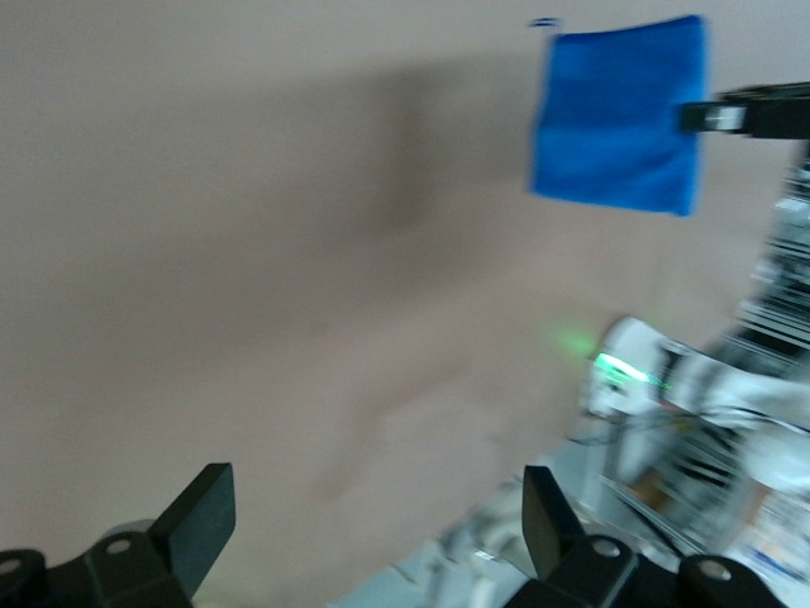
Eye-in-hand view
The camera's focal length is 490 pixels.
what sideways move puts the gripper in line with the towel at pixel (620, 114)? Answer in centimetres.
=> 19.7 centimeters to the right.
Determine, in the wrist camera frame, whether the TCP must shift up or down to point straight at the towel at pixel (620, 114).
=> Up.
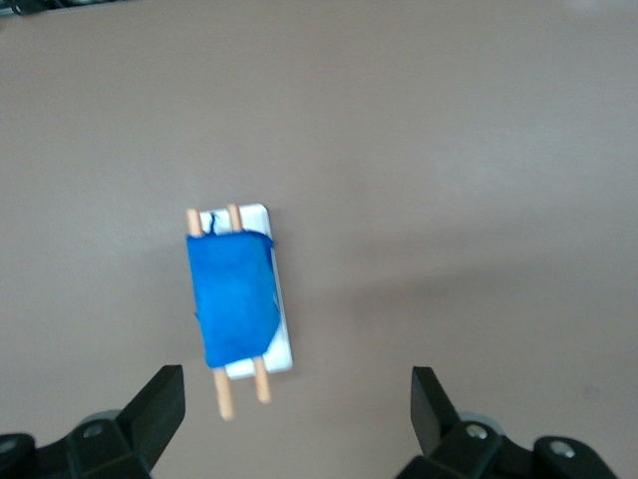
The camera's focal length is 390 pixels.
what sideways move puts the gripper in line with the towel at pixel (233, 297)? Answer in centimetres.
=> 9.1 centimeters to the left.
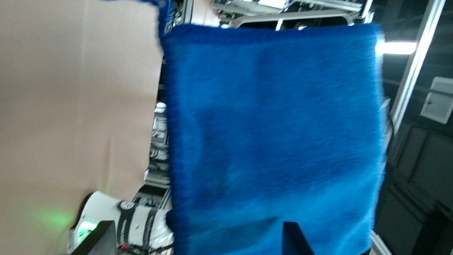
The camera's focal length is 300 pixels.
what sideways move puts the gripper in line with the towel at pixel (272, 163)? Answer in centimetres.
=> 3.8 centimeters to the right.
